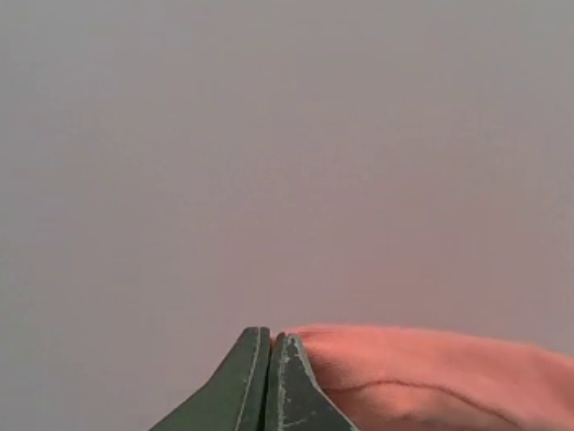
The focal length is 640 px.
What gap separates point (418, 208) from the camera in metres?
0.45

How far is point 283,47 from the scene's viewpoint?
373mm

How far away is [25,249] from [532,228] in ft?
1.20

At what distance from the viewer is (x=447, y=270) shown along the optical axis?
0.48 meters

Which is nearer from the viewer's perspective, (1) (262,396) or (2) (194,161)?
(1) (262,396)

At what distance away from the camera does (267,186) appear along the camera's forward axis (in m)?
0.41

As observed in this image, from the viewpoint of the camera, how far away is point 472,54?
16.12 inches

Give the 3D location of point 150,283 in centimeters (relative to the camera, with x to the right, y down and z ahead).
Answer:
(-8.9, 4.5, 41.5)

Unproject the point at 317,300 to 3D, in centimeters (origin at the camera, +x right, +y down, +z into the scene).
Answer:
(2.3, 6.2, 46.0)

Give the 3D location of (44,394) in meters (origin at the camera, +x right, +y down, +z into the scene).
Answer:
(-0.165, 0.122, 0.431)

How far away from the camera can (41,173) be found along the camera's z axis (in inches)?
14.37

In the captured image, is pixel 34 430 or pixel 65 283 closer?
pixel 65 283

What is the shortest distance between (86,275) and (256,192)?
11.8cm

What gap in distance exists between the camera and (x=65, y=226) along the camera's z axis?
0.38 m

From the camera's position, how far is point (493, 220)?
474 mm

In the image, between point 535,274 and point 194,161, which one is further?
point 535,274

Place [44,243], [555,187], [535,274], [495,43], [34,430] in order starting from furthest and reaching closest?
[535,274] > [555,187] > [34,430] > [495,43] > [44,243]

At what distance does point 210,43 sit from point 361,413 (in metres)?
0.26

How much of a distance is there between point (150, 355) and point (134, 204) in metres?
0.12

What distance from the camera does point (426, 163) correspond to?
0.44m

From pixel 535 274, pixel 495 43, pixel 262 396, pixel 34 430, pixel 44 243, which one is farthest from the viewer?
pixel 535 274

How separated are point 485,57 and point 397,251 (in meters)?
0.15

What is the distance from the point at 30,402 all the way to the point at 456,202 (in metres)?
0.33
